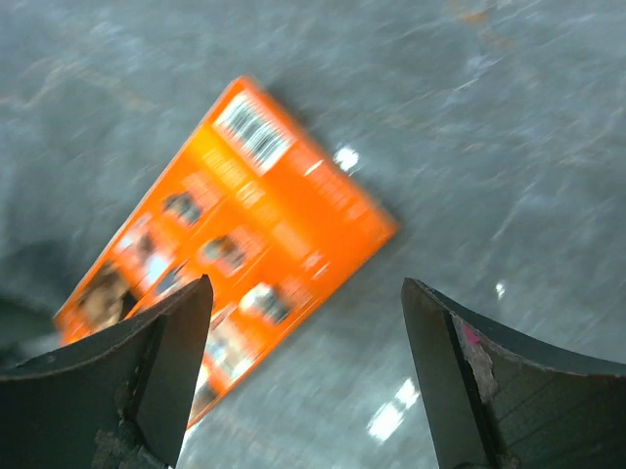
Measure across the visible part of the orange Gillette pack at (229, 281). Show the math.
Physical size ≈ 9.9 cm
Endpoints: (144, 197), (284, 336)
Size in pixels = sqrt((284 - 144)^2 + (336 - 197)^2) = 197 px
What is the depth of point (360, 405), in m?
0.19
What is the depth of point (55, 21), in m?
0.23
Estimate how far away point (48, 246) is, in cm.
25.0
